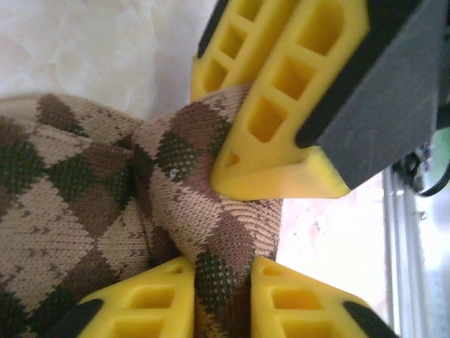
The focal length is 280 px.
1. Which direction along the image's vertical axis must the gripper shift to point at the brown-tan diamond-pattern fabric sock?
up
2. State the lateral offset of the brown-tan diamond-pattern fabric sock with respect to the gripper tips.
left 3.8 cm
3. How deep is the brown-tan diamond-pattern fabric sock relative to the fingertips, in the gripper's pointing direction?
0.8 cm
